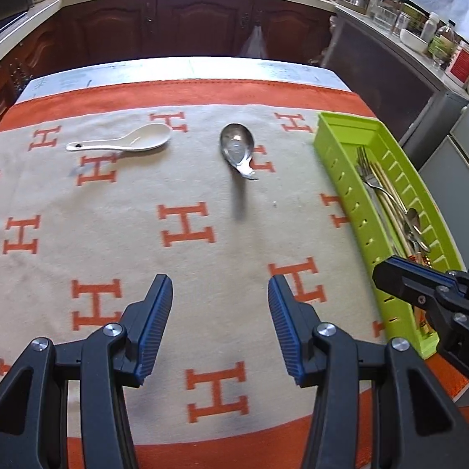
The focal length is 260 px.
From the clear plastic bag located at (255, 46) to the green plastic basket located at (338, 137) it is 779 millimeters.
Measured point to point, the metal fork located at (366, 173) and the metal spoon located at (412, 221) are 87 millimeters apart.
